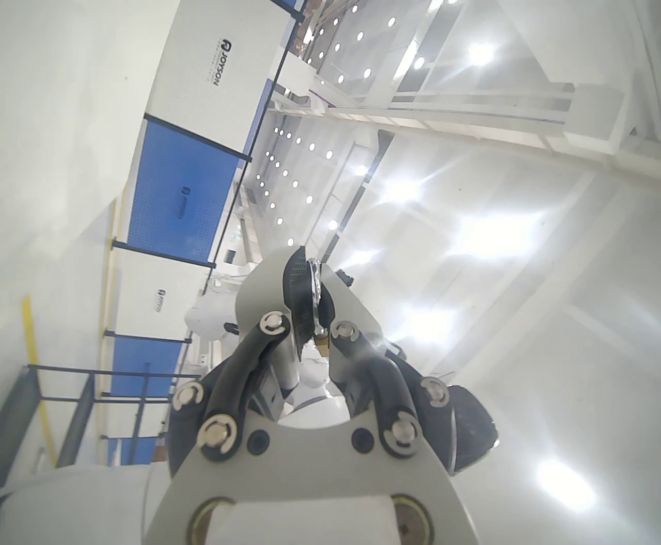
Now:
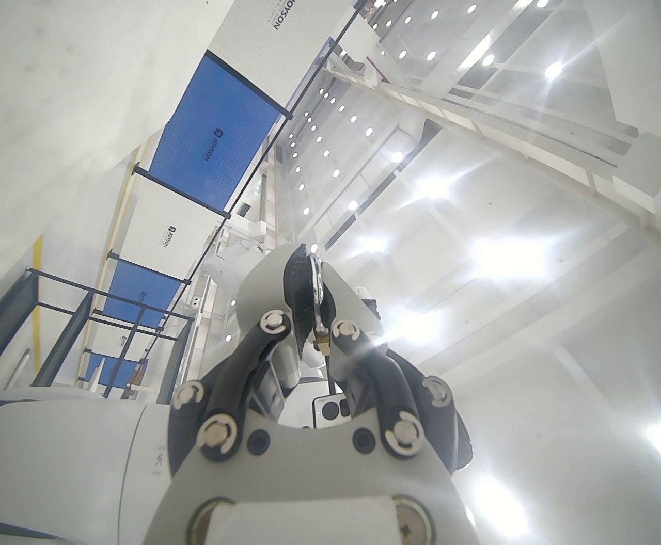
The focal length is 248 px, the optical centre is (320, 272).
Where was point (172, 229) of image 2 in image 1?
[162, 292]
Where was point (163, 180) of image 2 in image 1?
[143, 247]
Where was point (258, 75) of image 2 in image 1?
[211, 129]
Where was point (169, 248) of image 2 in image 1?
[163, 312]
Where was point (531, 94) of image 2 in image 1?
[467, 82]
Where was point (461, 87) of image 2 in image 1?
[402, 94]
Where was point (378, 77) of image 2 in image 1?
[324, 104]
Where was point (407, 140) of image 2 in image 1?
[366, 153]
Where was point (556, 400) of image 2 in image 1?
[583, 360]
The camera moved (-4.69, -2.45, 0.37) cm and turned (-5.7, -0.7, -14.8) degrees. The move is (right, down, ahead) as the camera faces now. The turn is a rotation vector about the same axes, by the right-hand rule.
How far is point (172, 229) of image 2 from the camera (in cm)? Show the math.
Match in image 1: (162, 292)
Lens distortion: small
With the camera's turn undone = (162, 292) rotated by (5.7, 0.7, 14.8) degrees = (169, 227)
Parallax in x = 169 − 172 = -3 px, too small to triangulate
Depth ≈ 340.9 cm
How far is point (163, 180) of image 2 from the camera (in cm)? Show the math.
Match in image 1: (143, 247)
Lens distortion: small
With the camera's turn undone = (143, 247) rotated by (5.7, 0.7, 14.8) degrees = (159, 177)
Parallax in x = 159 − 163 = -4 px, too small to triangulate
Depth ≈ 295.8 cm
